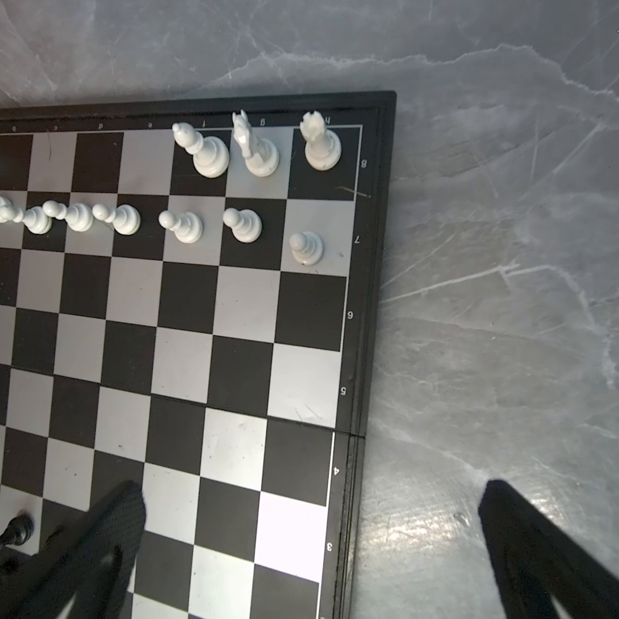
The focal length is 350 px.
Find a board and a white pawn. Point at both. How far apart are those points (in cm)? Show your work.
Board: pixel (159, 362), depth: about 19.9 cm
White pawn: pixel (183, 224), depth: about 18.4 cm
Offset in the image plane: about 7.3 cm
Depth offset = 19.9 - 18.4 = 1.5 cm
Total distance = sqrt(offset in the image plane^2 + depth offset^2) = sqrt(7.3^2 + 1.5^2) = 7.5 cm
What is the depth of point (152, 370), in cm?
19.9
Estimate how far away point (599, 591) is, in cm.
5.9
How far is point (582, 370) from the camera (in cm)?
16.6
